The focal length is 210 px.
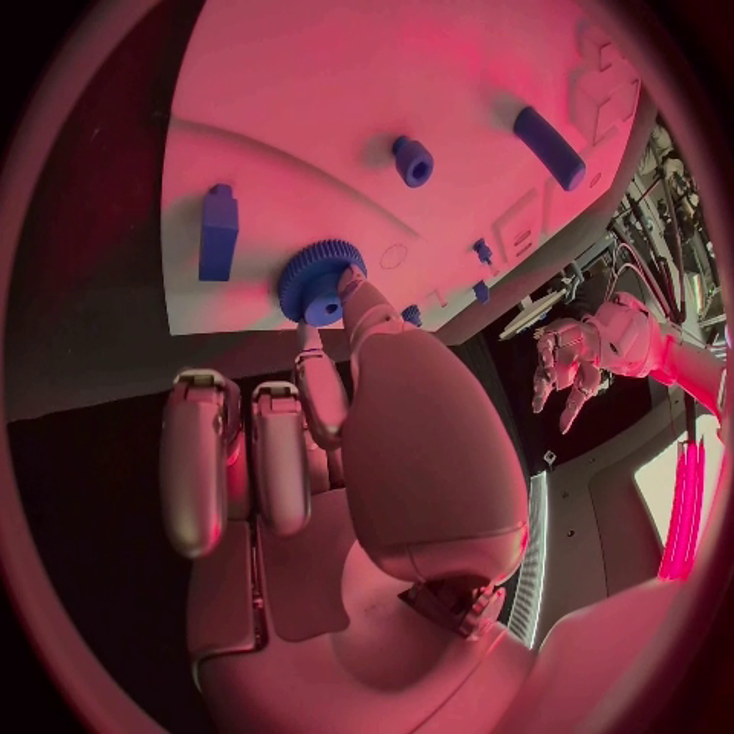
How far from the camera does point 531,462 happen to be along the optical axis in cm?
196.8

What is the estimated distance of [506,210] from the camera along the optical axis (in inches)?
5.31

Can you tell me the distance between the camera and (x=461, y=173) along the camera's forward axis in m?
0.087

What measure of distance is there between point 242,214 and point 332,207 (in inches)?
1.69

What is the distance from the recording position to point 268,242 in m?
0.091

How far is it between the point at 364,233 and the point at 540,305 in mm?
1651

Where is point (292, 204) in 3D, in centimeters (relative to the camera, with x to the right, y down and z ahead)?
(-3.1, -5.9, 8.0)

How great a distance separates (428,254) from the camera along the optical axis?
0.156 meters

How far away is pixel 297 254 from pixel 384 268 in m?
0.070

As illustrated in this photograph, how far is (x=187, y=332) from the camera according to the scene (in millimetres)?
109

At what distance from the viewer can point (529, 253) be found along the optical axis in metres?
0.220

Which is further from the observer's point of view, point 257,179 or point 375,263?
point 375,263

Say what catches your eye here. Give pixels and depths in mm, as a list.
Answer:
- blue block [219, 231]: 50 mm
- gear [323, 280]: 112 mm

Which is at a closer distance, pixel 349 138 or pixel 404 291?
pixel 349 138

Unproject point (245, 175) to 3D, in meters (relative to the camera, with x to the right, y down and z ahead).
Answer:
(-0.045, -0.059, 0.059)

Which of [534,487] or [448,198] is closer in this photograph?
[448,198]

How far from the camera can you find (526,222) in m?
0.149

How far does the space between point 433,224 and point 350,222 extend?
54 millimetres
